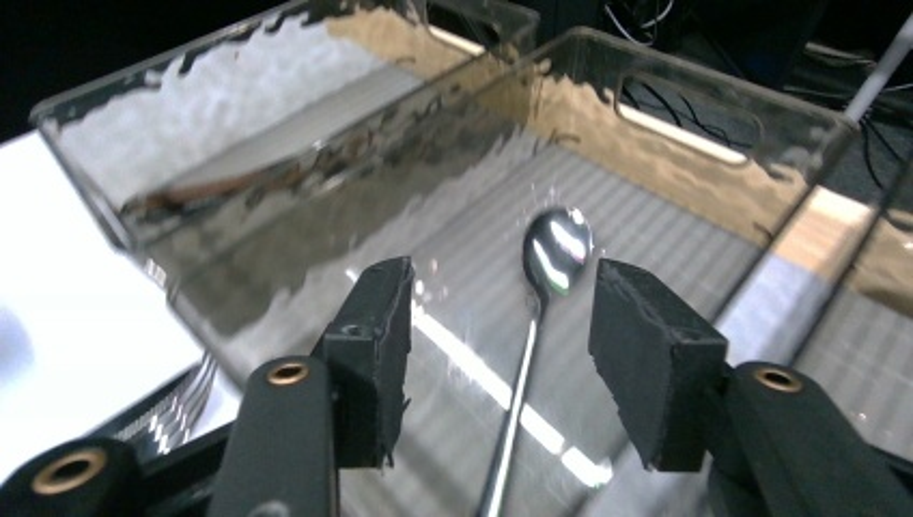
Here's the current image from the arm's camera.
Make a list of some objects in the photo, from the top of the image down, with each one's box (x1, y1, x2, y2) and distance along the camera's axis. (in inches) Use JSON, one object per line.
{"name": "clear plastic bin", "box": [32, 0, 538, 256], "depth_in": 12.9}
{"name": "clear plastic bin", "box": [170, 30, 853, 515], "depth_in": 11.0}
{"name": "silver metal spoon", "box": [478, 207, 592, 517], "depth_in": 10.0}
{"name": "silver metal fork", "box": [90, 353, 217, 463], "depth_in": 8.6}

